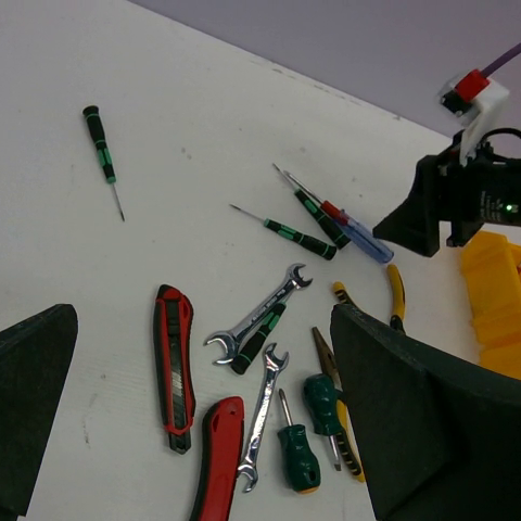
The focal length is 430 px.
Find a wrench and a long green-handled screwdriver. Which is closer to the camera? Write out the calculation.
Wrench: at (275, 364), depth ≈ 45.3 cm
Long green-handled screwdriver: at (314, 244), depth ≈ 52.8 cm
Depths: 45.3 < 52.8
Closer: wrench
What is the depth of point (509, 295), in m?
0.535
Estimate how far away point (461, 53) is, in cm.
62.6
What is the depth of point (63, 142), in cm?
47.4
